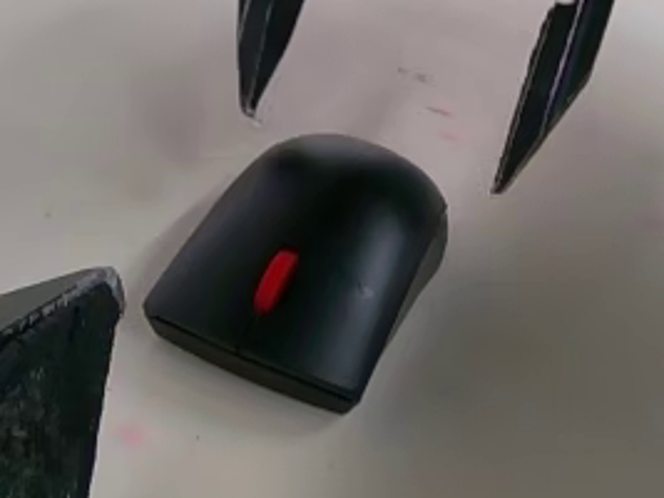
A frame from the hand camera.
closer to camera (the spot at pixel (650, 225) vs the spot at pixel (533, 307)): the spot at pixel (533, 307)
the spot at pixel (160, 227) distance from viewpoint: 283 mm
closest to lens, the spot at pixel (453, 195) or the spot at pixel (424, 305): the spot at pixel (424, 305)
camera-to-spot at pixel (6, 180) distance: 289 mm
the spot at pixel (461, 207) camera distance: 319 mm
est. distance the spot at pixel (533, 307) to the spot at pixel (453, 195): 56 mm
